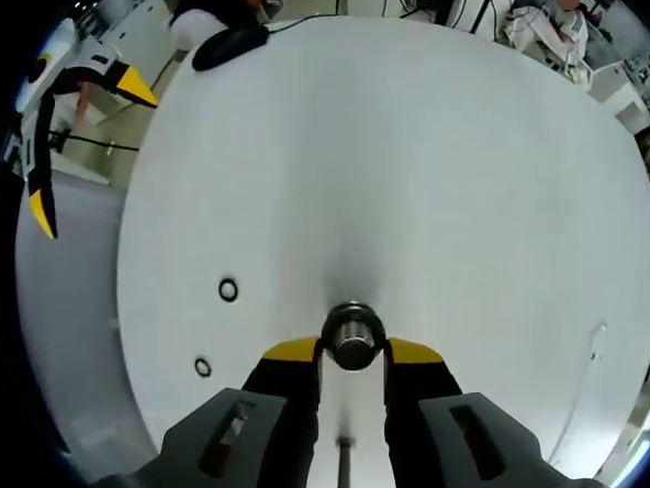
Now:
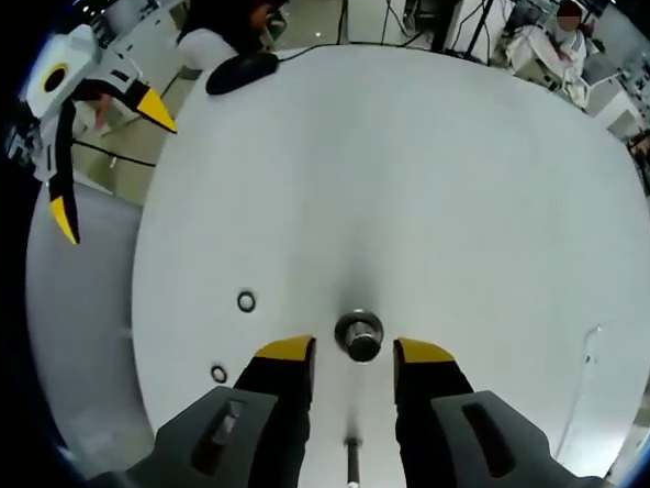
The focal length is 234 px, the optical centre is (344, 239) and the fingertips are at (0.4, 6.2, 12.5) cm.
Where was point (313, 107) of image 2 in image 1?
[307, 78]
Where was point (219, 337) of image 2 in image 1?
[202, 328]
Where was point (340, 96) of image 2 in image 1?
[336, 66]
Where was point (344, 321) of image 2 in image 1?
[335, 318]
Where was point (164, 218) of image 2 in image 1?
[146, 203]
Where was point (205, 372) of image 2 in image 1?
[190, 365]
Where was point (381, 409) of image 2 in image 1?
[373, 408]
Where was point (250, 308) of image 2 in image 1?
[232, 297]
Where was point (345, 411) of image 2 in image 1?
[337, 410]
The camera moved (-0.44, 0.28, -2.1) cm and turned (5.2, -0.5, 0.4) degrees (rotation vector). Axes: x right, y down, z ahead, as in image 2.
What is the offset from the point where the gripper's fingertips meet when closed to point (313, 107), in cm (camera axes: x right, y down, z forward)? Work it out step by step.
In image 1: (307, 78)
Lens distortion: too large to triangulate
Depth by eye ~ 23.2 cm
Right of the camera ~ -3.5 cm
Down from the camera ~ -14.9 cm
Offset = (right, down, depth) - fingertips = (-3.5, -14.9, 23.2) - (0.4, 6.2, 12.5) = (-3.9, -21.1, 10.7) cm
Between the fingers? no
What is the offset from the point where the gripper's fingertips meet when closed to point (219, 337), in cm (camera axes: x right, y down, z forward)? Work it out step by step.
In image 1: (202, 328)
Lens distortion: too large to triangulate
Depth by eye ~ 17.5 cm
Right of the camera ~ -11.2 cm
Down from the camera ~ 8.8 cm
Offset = (right, down, depth) - fingertips = (-11.2, 8.8, 17.5) - (0.4, 6.2, 12.5) = (-11.6, 2.6, 5.0) cm
Between the fingers? no
